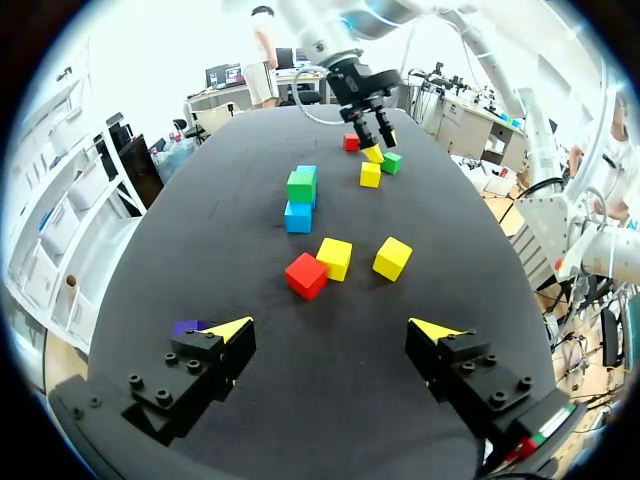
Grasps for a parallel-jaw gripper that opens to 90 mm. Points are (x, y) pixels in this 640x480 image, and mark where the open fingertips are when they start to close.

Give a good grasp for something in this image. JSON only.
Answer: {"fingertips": [[289, 263], [351, 288]]}

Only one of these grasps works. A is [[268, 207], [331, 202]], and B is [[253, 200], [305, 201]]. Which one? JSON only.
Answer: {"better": "A", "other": "finger_hits_object"}

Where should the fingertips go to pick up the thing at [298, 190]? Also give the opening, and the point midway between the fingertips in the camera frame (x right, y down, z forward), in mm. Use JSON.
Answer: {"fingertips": [[280, 202], [321, 203]], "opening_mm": 53, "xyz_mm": [-37, -53, 262]}

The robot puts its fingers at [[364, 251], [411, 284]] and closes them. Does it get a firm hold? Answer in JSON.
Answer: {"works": true}

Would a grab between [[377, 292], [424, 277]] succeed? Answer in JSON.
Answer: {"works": false, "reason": "slips"}

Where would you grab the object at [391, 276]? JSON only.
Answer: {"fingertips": [[371, 252], [410, 275]]}

